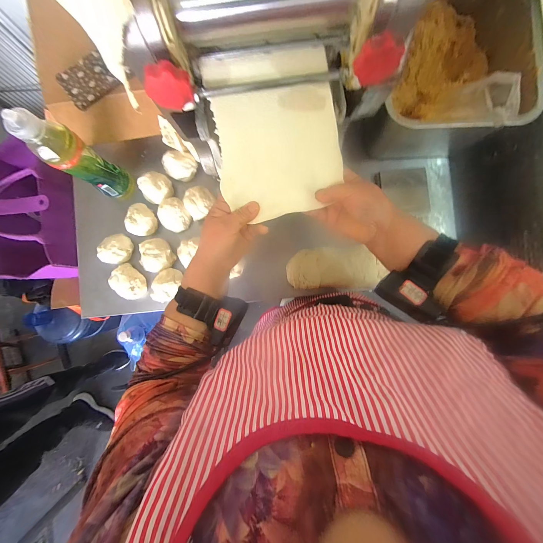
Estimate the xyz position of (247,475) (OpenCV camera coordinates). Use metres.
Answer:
(-0.016, 0.138, 0.160)

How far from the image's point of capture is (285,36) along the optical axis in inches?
10.96

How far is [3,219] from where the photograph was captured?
55.4cm

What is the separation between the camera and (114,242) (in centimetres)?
50.1

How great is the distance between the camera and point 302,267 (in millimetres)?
479

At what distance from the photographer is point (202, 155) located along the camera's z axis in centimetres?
46.7

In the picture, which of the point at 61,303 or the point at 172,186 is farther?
the point at 61,303

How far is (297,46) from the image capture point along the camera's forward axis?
0.285m

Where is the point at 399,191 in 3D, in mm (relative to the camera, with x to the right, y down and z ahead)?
(282, -177, 522)

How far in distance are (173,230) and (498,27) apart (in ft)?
2.475

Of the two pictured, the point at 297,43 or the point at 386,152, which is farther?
the point at 386,152

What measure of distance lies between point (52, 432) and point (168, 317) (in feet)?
4.175

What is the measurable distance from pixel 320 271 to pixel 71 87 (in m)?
0.603

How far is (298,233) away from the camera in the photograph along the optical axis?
2.109 ft

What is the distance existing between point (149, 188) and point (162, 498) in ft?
1.701

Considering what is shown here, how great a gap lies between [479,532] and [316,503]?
82 millimetres

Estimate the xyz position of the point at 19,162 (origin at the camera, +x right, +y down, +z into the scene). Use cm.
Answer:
(-64.7, -27.8, 60.8)

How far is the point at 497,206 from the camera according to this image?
0.535 metres

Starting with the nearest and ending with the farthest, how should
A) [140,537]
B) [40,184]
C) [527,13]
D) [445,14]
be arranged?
[140,537] < [527,13] < [445,14] < [40,184]

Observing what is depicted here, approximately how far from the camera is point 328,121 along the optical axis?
12.13 inches

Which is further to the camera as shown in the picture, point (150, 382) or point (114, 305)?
point (114, 305)

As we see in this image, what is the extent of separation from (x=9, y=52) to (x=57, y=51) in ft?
1.452

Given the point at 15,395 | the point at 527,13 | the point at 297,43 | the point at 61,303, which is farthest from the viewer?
the point at 15,395
